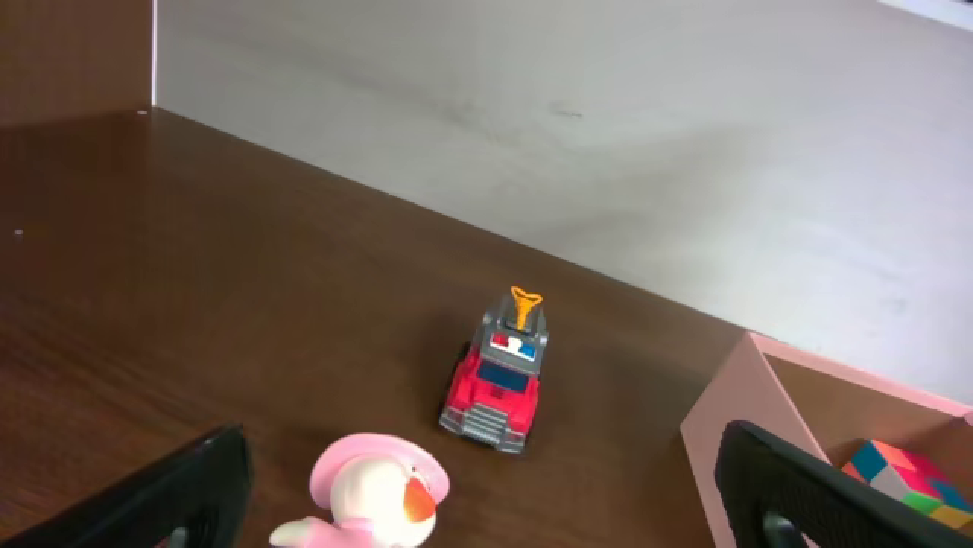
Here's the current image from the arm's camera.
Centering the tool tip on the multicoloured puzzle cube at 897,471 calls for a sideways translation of 30.1 cm to the right.
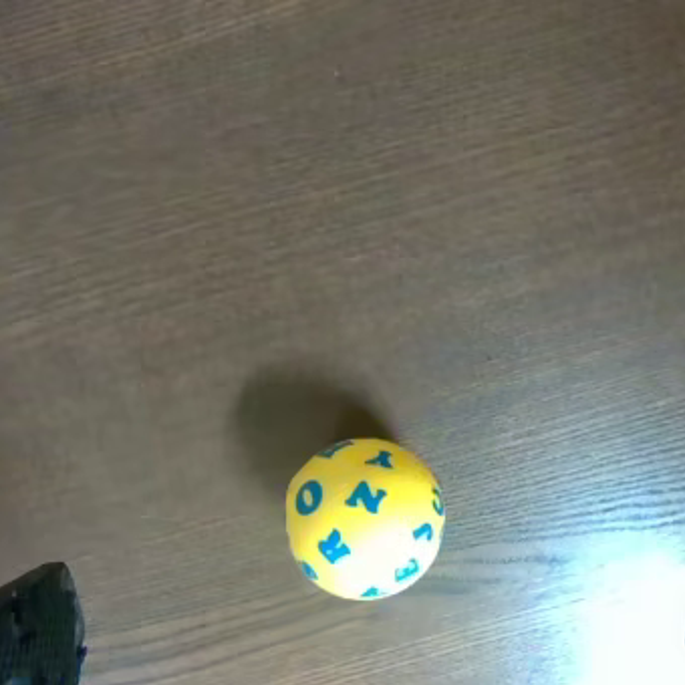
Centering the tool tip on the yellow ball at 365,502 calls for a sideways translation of 1.1 cm to the left.
